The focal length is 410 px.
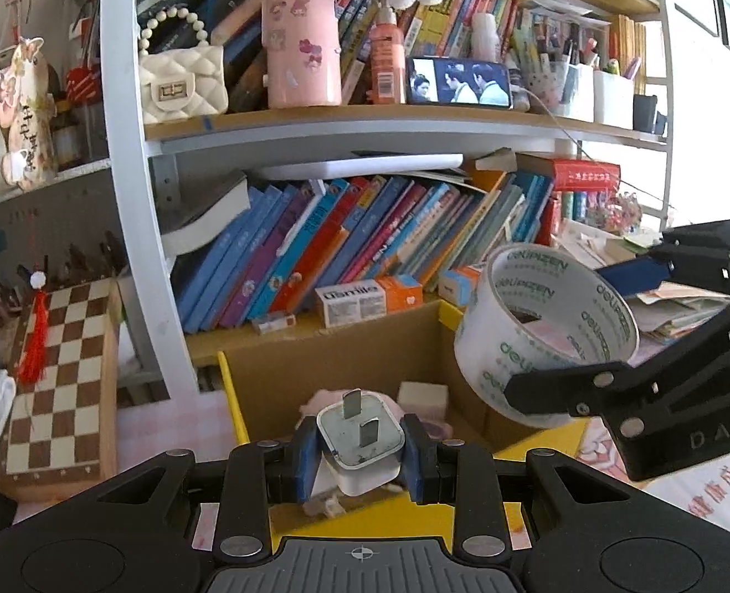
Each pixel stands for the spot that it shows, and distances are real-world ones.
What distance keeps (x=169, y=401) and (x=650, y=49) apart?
111.4 centimetres

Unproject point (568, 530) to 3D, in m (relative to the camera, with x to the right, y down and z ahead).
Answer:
(0.035, 0.040, 0.057)

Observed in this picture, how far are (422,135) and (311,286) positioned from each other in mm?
374

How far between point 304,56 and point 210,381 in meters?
0.425

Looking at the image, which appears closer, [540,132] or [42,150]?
[42,150]

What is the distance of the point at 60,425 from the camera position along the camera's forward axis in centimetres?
32.4

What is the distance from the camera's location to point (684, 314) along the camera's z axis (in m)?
0.518

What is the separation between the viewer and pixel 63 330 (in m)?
0.402

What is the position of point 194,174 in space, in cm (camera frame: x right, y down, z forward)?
(-29.7, -21.7, 66.1)

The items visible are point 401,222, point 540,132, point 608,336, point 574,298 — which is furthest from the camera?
point 540,132

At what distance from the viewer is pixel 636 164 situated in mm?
755

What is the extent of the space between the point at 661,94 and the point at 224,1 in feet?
2.696

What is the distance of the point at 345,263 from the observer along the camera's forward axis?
1.976 feet

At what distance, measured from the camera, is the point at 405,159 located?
46.2 centimetres

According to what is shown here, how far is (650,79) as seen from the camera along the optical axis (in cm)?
63.1

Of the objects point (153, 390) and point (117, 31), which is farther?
point (153, 390)

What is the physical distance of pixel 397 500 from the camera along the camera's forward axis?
0.201 metres

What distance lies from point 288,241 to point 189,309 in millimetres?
170

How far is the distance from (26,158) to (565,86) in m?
0.714

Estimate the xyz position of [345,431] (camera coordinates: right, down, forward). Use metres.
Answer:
(-0.006, 0.045, 0.132)

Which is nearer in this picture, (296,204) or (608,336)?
(608,336)

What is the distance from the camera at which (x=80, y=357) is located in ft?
1.253

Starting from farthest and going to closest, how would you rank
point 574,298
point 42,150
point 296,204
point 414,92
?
point 296,204 > point 414,92 > point 42,150 > point 574,298
